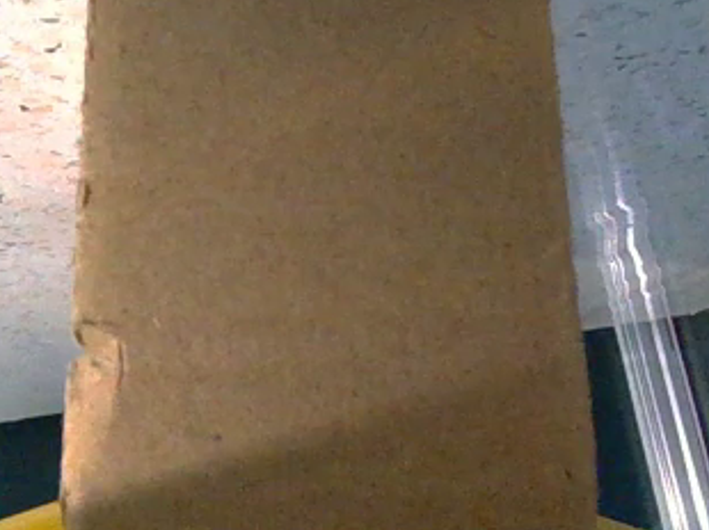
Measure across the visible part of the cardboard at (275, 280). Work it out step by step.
Real size ~ 3.7 cm
Edges: (78, 280), (570, 280)
Size in pixels = 570 - 78 = 492 px
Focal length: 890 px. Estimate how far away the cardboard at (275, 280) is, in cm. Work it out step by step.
Distance = focal length * real size / size in pixels = 890 * 3.7 / 492 = 6.7 cm
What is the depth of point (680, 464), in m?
0.774
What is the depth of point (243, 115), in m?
0.070
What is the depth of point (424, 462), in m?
0.065
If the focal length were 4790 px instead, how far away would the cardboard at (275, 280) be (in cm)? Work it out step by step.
Distance = focal length * real size / size in pixels = 4790 * 3.7 / 492 = 36.0 cm
